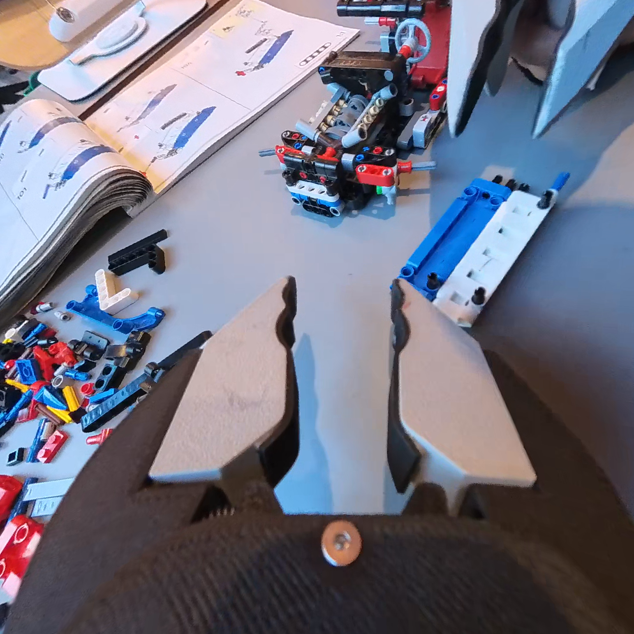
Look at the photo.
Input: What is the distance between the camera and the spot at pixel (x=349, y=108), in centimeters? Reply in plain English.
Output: The estimated depth of the spot at pixel (x=349, y=108) from the camera is 21.3cm.
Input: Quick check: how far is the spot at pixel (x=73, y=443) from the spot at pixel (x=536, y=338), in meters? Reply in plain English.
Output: A straight line from the spot at pixel (x=73, y=443) to the spot at pixel (x=536, y=338) would be 0.257m long.
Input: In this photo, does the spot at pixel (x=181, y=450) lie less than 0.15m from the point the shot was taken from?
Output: yes
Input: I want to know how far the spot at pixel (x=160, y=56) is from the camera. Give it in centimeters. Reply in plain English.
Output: The spot at pixel (x=160, y=56) is at a depth of 41.9cm.
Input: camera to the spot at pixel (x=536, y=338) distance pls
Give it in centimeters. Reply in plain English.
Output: From the viewpoint of this photo, the spot at pixel (x=536, y=338) is 14.9cm away.
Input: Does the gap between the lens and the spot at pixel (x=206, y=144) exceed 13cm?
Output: yes
